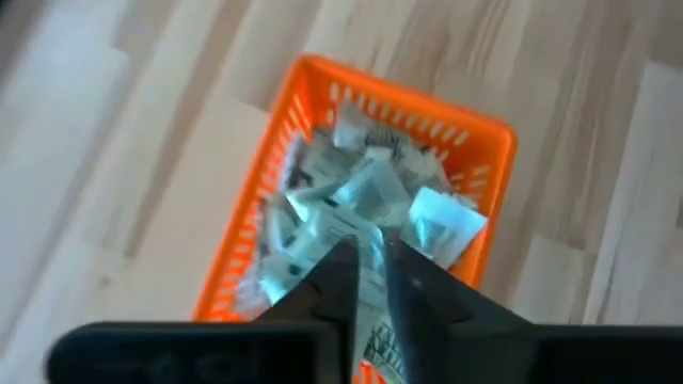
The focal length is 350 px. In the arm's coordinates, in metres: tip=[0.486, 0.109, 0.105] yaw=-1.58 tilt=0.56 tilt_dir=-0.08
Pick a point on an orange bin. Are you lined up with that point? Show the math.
Orange bin: pixel (473, 140)
Where the gripper would land: (354, 262)
Error right in the image ~ 0.056 m
Error up in the image ~ 0.059 m
Image right, in the arm's axes = (cos(yaw), sin(yaw)) = (cos(-1.58), sin(-1.58)) = (-0.009, -1.000)
Image up, in the arm's axes = (-sin(yaw), cos(yaw)) = (1.000, -0.009)
Move = error right * image right + error up * image up = 0.056 * (-0.009, -1.000) + 0.059 * (1.000, -0.009) = (0.058, -0.057) m
Target = tip + move = (0.486, 0.109) + (0.058, -0.057) = (0.544, 0.052) m
Length of the move = sqrt(0.058**2 + (-0.057)**2) = 0.081 m
Lined up (within 0.02 m)? 0.081 >= 0.02, so no
